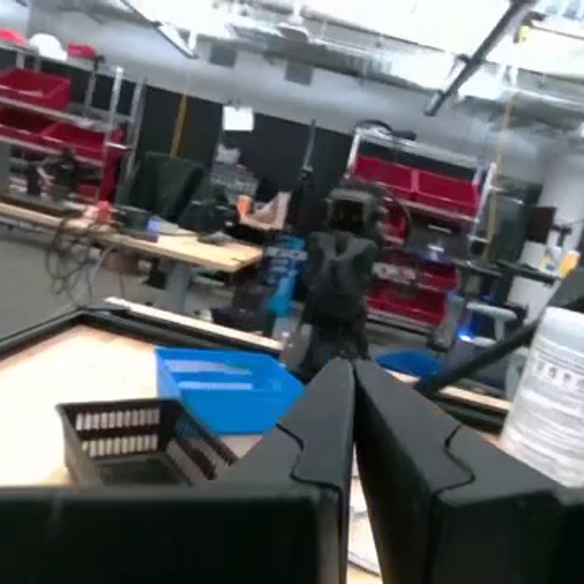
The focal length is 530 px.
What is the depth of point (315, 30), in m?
4.189
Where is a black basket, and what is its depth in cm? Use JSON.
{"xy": [137, 440], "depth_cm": 47.0}
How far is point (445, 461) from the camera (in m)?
0.064
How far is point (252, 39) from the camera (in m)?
4.231
